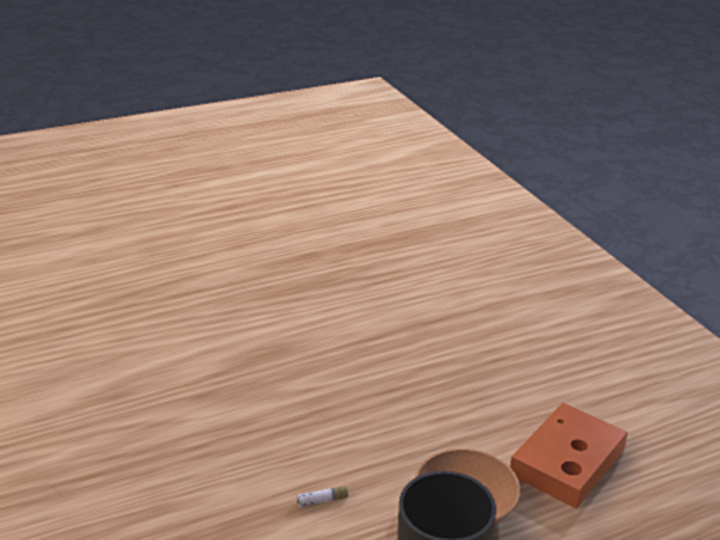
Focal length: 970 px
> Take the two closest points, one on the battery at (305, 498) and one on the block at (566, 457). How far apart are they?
Roughly 15 centimeters
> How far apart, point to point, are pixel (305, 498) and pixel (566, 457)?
Roughly 24 centimeters
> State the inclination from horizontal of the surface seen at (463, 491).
Roughly 90 degrees
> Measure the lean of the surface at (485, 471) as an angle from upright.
Roughly 41 degrees
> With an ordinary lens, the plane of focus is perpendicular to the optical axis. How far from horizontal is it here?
Roughly 58 degrees
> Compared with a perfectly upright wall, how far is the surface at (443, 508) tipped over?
Roughly 0 degrees
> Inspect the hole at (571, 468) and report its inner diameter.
Roughly 2 centimeters
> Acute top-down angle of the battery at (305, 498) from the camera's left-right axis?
Roughly 16 degrees
